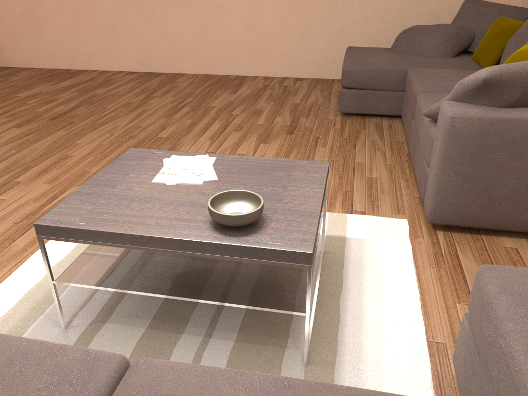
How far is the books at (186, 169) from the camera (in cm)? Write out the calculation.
Opposite edges: (161, 169), (213, 167)
Actual size ≈ 26.3 cm
Size in the image = √((213 - 161)² + (169 - 167)²) = 52 px
Focal length ≈ 460 px
Depth = focal length × actual size / size in the image = 460 × 26.3 / 52 = 232.7 cm
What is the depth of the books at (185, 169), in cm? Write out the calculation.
Opposite edges: (152, 180), (217, 178)
Actual size ≈ 32.6 cm
Size in the image = √((217 - 152)² + (180 - 178)²) = 65 px
Depth = focal length × actual size / size in the image = 460 × 32.6 / 65 = 230.7 cm
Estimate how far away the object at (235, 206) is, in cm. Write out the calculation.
Opposite edges: (208, 207), (263, 207)
Actual size ≈ 22.0 cm
Size in the image = 263 - 208 = 55 px
Depth = focal length × actual size / size in the image = 460 × 22.0 / 55 = 184.0 cm
